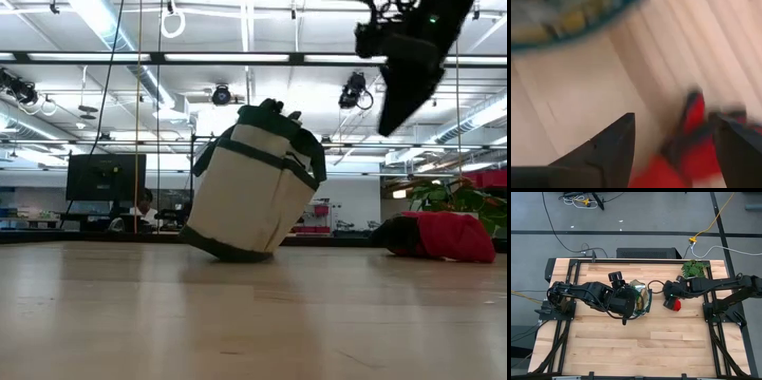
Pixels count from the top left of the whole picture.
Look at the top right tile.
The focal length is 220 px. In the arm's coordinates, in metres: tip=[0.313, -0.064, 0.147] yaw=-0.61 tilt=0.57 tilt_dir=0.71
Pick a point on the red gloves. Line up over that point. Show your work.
Red gloves: at (694, 147)
Going straight down, the gripper lands at: (643, 122)
Gap right in the image ~ 0.046 m
Gap up in the image ~ -0.024 m
Image right, in the arm's axes = (cos(yaw), sin(yaw)) = (cos(-0.61), sin(-0.61)) = (0.820, -0.573)
Image up, in the arm's axes = (-sin(yaw), cos(yaw)) = (0.573, 0.820)
Move = gap right * image right + gap up * image up = 0.046 * (0.820, -0.573) + (-0.024) * (0.573, 0.820) = (0.024, -0.046) m
Target = tip + move = (0.313, -0.064) + (0.024, -0.046) = (0.337, -0.110) m
Length of the move = sqrt(0.024**2 + (-0.046)**2) = 0.052 m
Lined up before moving (within 0.02 m)? 0.052 >= 0.02, so no
